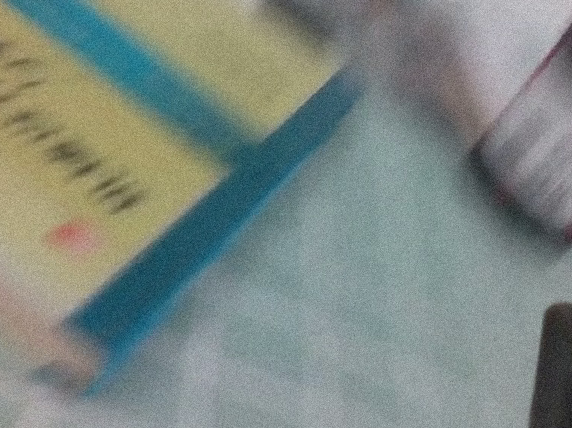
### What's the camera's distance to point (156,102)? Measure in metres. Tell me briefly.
Approximately 0.389 metres.

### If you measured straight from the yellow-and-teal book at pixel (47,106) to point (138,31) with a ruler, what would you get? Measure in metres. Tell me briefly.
Just about 0.102 metres.

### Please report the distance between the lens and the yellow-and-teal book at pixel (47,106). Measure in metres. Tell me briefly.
Estimated at 0.342 metres.

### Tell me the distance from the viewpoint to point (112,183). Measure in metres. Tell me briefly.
Maybe 0.330 metres.

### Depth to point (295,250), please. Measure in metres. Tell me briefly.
It's roughly 0.414 metres from the lens.

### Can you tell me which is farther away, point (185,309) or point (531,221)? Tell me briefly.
point (531,221)

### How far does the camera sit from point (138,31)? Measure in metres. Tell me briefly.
I'd estimate 0.431 metres.

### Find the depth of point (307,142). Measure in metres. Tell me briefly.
Close to 0.451 metres.

